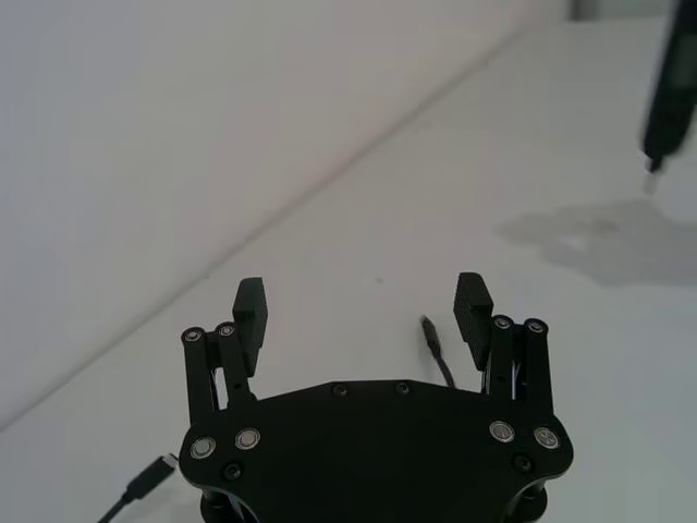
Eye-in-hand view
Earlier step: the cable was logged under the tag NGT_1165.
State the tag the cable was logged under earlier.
The cable was logged under the tag NGT_1165.
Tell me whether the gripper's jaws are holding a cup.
No, there is no cup between the jaws.
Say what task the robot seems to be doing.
Handling a black cable
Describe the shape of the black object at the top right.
Long and thin, with a narrow tip
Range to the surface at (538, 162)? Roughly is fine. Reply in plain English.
The depth is 48cm.
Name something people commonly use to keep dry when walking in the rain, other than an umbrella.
People commonly wear a raincoat to keep dry in the rain.
